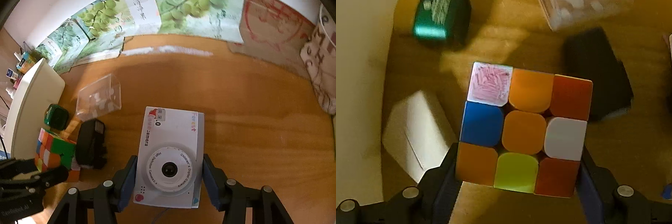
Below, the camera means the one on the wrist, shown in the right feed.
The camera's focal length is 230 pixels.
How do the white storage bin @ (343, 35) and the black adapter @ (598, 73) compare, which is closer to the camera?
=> The white storage bin.
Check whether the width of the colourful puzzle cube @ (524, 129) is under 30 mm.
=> Nope.
